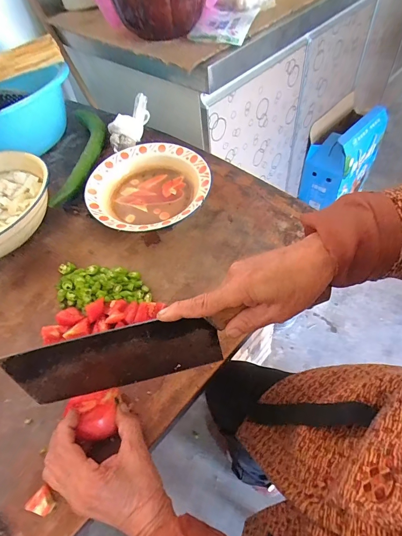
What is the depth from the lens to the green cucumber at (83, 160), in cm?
64.9
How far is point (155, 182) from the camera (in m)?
0.536
